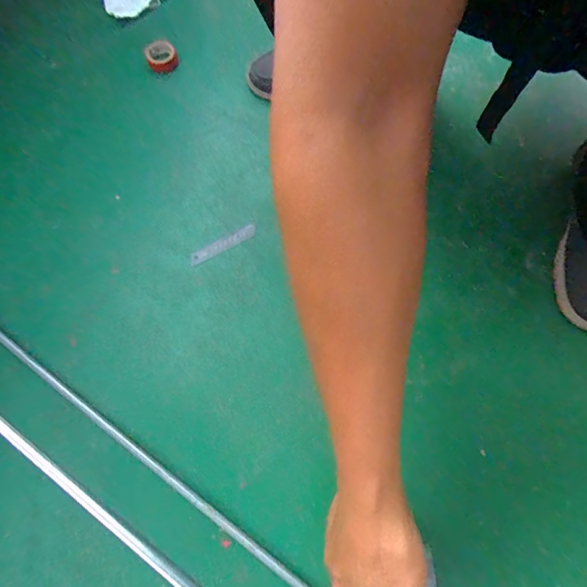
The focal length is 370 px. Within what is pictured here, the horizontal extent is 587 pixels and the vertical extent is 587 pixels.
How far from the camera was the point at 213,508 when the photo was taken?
1.293 feet

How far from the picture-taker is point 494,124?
0.398m

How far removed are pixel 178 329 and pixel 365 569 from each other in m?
0.344

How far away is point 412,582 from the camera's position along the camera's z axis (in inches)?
9.86

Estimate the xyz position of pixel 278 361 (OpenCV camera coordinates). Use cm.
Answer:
(-2.0, 9.1, 49.2)

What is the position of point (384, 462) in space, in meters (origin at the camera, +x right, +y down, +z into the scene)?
(0.060, 0.111, 0.244)

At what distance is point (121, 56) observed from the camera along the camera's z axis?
2.264ft

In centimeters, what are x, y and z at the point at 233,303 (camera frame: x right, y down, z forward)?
(-8.2, 1.3, 51.2)

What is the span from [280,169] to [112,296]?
388 mm

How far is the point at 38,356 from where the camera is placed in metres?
0.449

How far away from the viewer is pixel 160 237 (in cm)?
50.1

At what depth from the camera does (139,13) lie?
652 millimetres

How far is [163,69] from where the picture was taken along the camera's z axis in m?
0.602

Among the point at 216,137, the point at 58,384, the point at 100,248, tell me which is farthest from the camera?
the point at 216,137

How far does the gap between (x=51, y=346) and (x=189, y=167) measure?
0.976 feet

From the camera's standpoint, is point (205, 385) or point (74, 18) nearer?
point (205, 385)

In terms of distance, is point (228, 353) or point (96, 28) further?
point (96, 28)

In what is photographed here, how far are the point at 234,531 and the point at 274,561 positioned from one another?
50mm

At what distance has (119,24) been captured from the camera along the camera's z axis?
62.9 cm

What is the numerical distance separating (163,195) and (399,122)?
396 millimetres

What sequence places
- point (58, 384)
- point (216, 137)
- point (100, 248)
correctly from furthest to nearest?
point (216, 137) → point (100, 248) → point (58, 384)

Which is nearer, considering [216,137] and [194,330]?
[194,330]

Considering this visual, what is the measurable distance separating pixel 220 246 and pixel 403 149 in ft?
1.133
